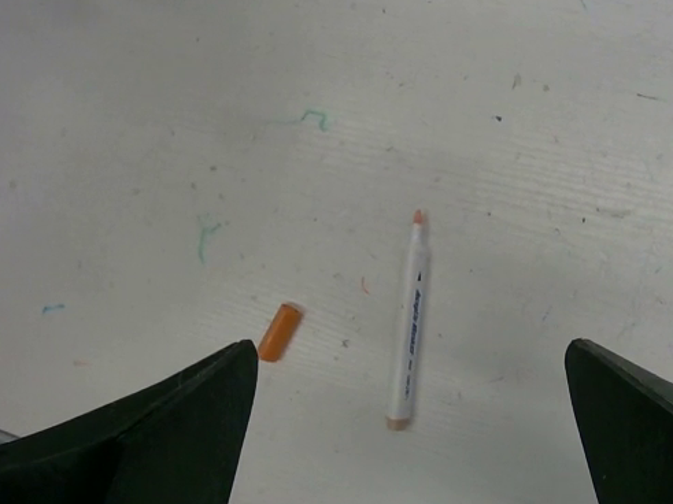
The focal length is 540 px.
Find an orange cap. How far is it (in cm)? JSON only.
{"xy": [287, 318], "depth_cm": 28.5}
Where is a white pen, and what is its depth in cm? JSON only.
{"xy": [399, 412], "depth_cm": 27.9}
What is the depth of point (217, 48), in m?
0.300
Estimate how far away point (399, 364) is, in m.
0.279
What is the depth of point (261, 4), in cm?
29.5
